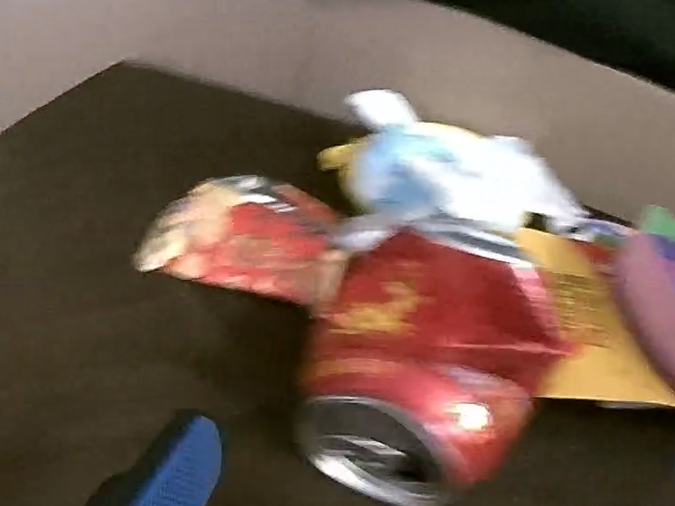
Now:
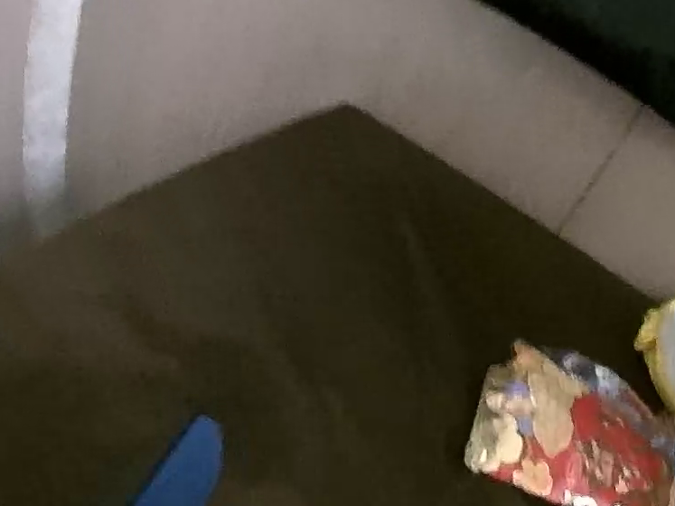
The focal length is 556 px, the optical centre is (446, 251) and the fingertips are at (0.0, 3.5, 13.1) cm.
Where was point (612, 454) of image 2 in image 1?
[264, 242]
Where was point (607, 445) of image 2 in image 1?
[261, 236]
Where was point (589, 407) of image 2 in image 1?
[247, 211]
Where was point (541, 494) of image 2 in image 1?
[194, 278]
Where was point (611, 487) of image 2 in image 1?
[259, 266]
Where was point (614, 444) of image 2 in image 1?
[268, 235]
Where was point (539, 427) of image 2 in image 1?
[198, 231]
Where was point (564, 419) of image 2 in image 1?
[221, 222]
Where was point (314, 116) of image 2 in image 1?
[89, 79]
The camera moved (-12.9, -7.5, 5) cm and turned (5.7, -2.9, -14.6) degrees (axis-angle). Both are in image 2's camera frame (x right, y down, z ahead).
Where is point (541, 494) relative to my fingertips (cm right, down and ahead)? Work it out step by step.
Match in image 1: (194, 278)
Lens distortion: too large to triangulate
Depth by eye: about 17.6 cm
Right of the camera: about 3.3 cm
Down from the camera: about 8.3 cm
Offset = (right, down, depth) - fingertips = (3.3, 8.3, 17.6) - (0.0, 3.5, 13.1) = (3.3, 4.8, 4.5) cm
Between the fingers? no
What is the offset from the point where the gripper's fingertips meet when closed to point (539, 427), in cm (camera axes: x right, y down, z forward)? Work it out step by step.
Match in image 1: (198, 231)
Lens distortion: too large to triangulate
Depth by eye: about 18.9 cm
Right of the camera: about 3.3 cm
Down from the camera: about 6.3 cm
Offset = (right, down, depth) - fingertips = (3.3, 6.3, 18.9) - (0.0, 3.5, 13.1) = (3.3, 2.8, 5.8) cm
Between the fingers? no
